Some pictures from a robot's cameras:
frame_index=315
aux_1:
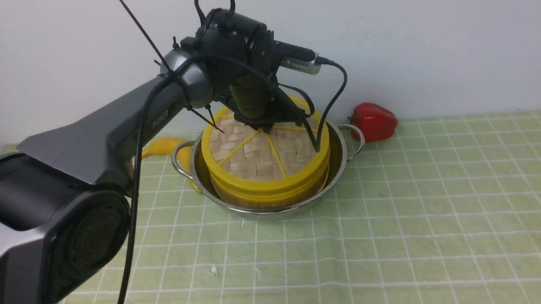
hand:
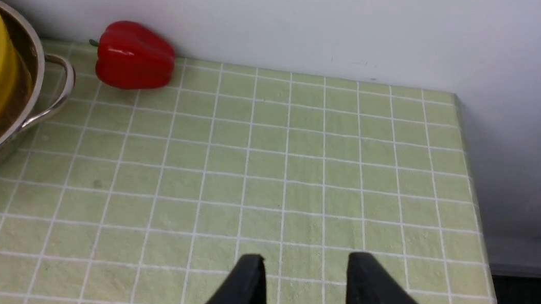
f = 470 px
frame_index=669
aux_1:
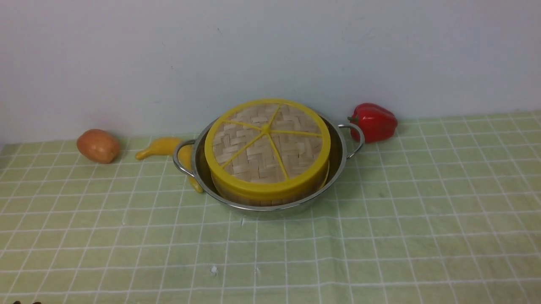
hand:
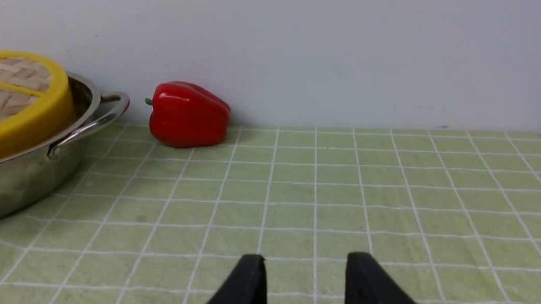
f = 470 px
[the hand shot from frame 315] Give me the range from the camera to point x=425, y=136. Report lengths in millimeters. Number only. 619
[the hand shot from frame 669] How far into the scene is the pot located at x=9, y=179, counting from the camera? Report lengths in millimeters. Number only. 400
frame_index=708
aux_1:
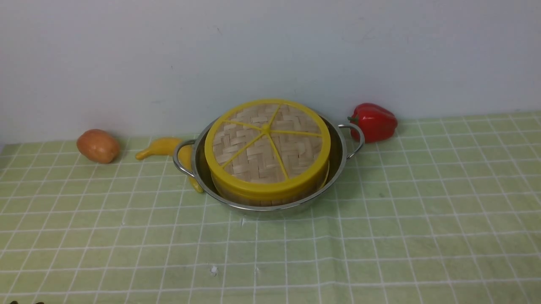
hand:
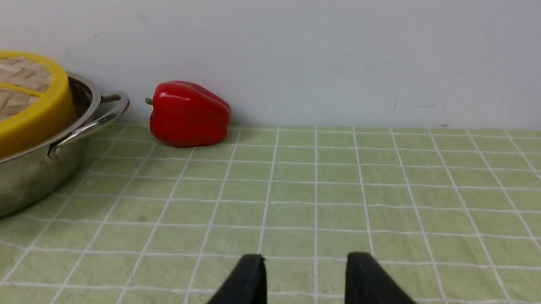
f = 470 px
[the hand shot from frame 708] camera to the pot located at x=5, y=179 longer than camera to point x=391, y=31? No
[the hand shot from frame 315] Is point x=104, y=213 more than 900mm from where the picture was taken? No
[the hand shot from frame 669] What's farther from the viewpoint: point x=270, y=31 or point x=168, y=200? point x=270, y=31
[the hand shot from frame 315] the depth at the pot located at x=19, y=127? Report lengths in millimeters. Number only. 468
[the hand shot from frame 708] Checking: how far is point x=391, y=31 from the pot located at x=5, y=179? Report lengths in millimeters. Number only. 415
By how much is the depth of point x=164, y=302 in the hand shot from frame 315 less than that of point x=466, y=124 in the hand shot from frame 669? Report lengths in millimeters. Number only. 120
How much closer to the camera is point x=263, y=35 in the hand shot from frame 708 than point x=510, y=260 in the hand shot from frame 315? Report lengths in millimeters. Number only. 700
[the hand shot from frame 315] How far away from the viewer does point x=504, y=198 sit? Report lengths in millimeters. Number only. 950
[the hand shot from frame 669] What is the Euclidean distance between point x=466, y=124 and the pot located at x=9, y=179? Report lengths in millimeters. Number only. 506
